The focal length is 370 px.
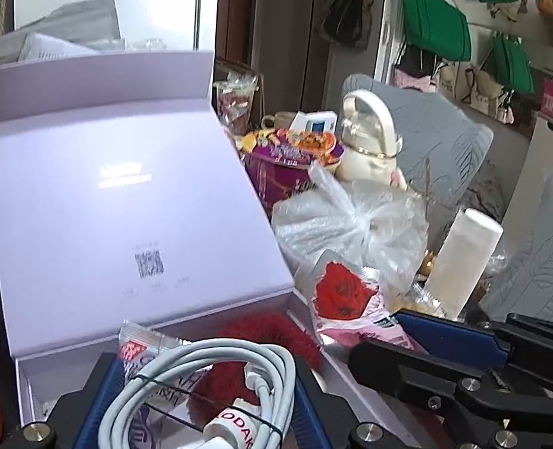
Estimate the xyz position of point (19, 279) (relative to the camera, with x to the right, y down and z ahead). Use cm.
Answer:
(-17.4, 3.5, 20.2)

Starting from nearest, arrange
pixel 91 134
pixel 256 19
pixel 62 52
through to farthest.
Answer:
pixel 91 134 → pixel 62 52 → pixel 256 19

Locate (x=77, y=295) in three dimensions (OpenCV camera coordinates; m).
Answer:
(-0.133, 0.047, 0.216)

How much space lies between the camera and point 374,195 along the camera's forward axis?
346mm

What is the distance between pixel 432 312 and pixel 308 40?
9.762 ft

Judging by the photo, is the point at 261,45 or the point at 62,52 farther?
the point at 261,45

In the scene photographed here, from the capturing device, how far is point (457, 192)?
600mm

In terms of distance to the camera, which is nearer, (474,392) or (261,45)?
(474,392)

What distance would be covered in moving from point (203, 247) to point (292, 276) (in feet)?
0.26

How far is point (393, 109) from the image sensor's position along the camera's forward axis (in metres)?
0.78

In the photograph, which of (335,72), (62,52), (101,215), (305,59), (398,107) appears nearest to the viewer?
(101,215)

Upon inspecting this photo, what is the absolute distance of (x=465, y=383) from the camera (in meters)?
0.09

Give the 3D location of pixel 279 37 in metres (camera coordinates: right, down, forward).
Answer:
(0.102, -1.744, 3.105)

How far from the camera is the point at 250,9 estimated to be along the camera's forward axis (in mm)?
3337

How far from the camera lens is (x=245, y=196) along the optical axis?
0.32 m

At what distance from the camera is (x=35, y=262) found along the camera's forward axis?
213mm

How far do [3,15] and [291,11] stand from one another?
2.96m

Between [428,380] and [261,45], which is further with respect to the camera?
[261,45]

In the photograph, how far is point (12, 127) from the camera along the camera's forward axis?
0.851ft

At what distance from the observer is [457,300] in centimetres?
35.7

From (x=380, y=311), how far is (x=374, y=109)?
339mm

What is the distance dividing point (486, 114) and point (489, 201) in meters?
0.69

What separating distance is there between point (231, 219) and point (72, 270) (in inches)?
5.28
